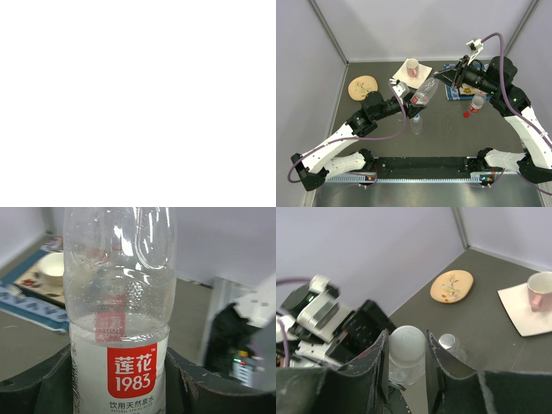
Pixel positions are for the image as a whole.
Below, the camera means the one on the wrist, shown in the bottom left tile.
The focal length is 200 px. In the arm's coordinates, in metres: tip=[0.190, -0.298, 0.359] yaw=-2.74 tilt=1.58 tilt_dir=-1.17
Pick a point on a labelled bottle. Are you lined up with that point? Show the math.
Labelled bottle: pixel (119, 298)
Going straight down, the gripper lands at: (118, 345)
Error right in the picture ≈ -0.002 m
Error up in the picture ≈ -0.023 m, after correcting for the viewing angle (in raw pixels, the point is above the landing spot)
Picture right, in the arm's axes = (cos(yaw), sin(yaw)) = (cos(-2.74), sin(-2.74)) = (-0.920, -0.391)
Picture up, in the arm's axes = (-sin(yaw), cos(yaw)) = (0.391, -0.920)
Move = error right × picture right + error up × picture up = -0.002 × (-0.920, -0.391) + (-0.023) × (0.391, -0.920) = (-0.007, 0.022) m
Target = tip + move = (0.190, -0.298) + (-0.007, 0.022) = (0.183, -0.276) m
Distance to move = √((-0.007)² + 0.022²) = 0.023 m
Lined up (within 0.02 m)? 0.023 ≥ 0.02, so no
